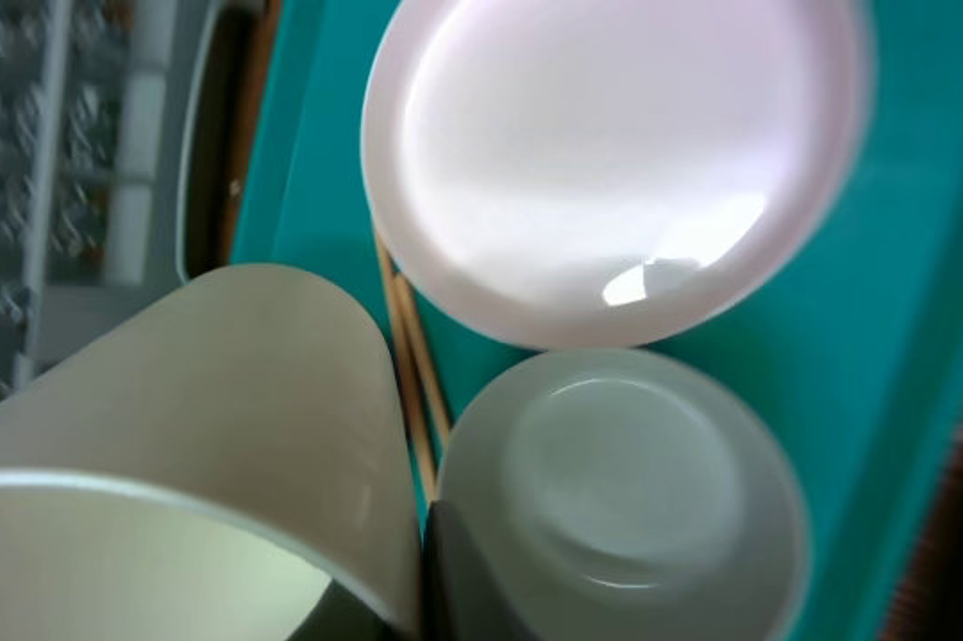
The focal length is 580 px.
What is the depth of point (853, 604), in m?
0.198
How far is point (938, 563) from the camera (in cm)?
18.9
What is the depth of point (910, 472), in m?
0.188
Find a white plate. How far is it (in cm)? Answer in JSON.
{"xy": [608, 140], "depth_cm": 23.4}
